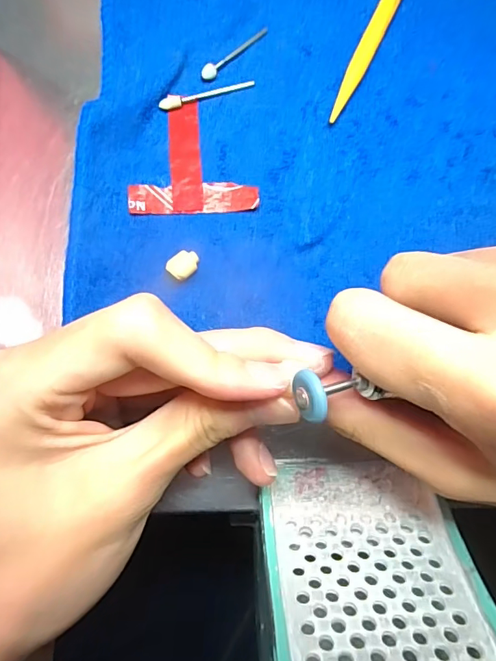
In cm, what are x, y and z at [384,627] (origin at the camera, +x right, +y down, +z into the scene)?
(4.4, 9.5, 15.0)

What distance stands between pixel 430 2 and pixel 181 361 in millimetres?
238

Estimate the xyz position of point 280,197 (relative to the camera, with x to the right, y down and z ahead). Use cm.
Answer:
(1.5, -6.2, 21.9)

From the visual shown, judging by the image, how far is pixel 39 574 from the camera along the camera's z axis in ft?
0.432

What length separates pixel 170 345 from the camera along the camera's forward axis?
0.400 ft

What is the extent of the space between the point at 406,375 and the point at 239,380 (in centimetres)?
4.3

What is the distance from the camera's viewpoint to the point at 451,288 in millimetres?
128

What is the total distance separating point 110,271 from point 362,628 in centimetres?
16.8

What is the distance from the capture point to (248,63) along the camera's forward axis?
0.230 m

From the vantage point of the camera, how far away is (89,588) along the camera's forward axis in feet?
0.458

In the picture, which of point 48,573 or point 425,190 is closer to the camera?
point 48,573

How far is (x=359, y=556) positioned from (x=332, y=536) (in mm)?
12

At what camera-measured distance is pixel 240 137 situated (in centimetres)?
22.3

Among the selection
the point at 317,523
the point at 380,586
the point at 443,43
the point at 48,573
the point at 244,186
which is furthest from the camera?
the point at 443,43

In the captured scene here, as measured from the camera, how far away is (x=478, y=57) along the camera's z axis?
238 millimetres

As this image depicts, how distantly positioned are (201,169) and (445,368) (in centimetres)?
15.2

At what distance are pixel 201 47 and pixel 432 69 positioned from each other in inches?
4.53

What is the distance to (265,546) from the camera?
0.172 metres

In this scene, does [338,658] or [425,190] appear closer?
[338,658]

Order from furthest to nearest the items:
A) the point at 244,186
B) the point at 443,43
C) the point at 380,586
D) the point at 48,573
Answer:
the point at 443,43
the point at 244,186
the point at 380,586
the point at 48,573

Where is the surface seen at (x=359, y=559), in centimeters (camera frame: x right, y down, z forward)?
(4.1, 8.4, 17.2)

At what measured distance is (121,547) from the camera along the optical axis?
142 millimetres

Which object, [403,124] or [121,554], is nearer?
[121,554]
